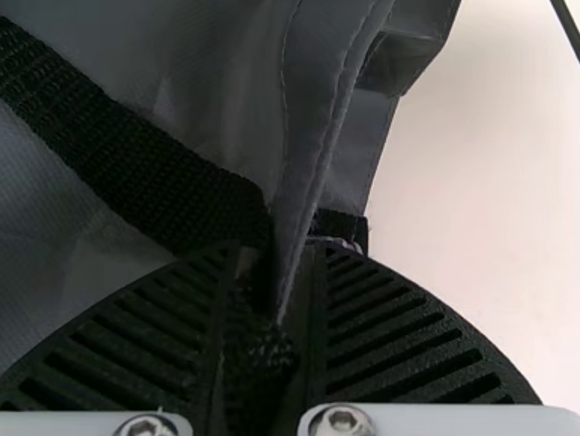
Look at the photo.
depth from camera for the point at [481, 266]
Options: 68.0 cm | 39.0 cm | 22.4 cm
39.0 cm
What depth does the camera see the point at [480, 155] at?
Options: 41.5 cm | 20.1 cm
41.5 cm
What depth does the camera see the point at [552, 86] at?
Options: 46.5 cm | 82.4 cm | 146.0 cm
46.5 cm
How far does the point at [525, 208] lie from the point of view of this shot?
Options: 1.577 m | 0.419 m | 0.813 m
0.419 m
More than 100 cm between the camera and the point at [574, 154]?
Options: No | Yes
No
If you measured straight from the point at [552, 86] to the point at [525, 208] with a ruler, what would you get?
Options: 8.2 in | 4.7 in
4.7 in
